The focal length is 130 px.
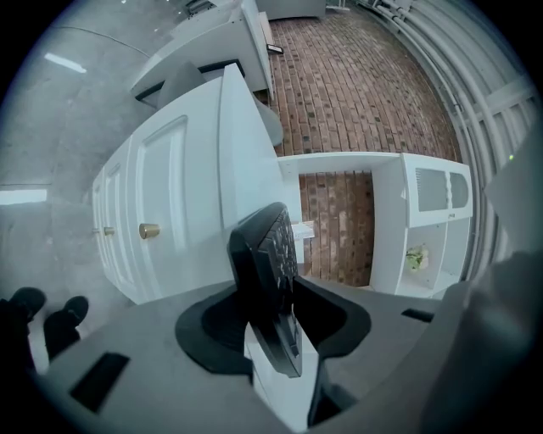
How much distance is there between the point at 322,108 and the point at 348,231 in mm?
821

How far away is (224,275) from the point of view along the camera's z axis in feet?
0.40

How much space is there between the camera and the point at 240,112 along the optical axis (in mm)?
130

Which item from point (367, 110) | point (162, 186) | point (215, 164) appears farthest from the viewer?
point (367, 110)

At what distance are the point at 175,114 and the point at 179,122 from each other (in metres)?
0.02

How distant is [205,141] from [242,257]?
12.1 cm

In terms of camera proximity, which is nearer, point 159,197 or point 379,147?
point 159,197

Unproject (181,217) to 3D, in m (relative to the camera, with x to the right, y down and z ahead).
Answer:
(-0.104, 0.002, 0.130)

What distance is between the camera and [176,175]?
0.13 m

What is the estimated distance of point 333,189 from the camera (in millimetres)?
713

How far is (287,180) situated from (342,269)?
0.66 metres

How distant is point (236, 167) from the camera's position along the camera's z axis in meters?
0.12

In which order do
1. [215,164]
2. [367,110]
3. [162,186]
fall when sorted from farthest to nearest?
[367,110] > [162,186] > [215,164]

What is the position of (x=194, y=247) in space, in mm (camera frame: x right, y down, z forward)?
(-86, 34, 127)

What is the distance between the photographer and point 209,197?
0.12m

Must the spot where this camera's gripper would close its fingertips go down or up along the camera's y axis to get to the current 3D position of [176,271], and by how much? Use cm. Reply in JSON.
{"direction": "down", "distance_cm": 2.1}

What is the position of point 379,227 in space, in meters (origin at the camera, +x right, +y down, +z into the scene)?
(0.577, 0.064, 0.577)

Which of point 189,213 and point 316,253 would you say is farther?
point 316,253

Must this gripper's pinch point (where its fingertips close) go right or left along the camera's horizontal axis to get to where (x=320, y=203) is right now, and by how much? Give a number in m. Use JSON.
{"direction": "right", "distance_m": 0.273}

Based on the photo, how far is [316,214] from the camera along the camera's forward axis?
2.438 feet

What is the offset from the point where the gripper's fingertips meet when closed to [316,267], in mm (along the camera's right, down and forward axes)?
(273, 277, 655)

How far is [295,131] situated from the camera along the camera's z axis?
72.3 centimetres

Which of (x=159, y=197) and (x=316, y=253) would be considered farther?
(x=316, y=253)

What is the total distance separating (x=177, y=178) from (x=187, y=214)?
0.05 metres

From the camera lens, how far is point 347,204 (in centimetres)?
70.3

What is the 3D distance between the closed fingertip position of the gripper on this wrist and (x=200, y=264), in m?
0.09

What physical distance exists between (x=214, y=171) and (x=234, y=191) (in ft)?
0.10
